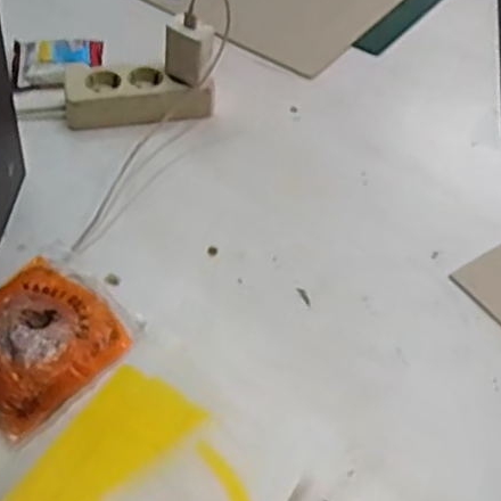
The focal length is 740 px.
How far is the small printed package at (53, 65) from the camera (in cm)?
83.7
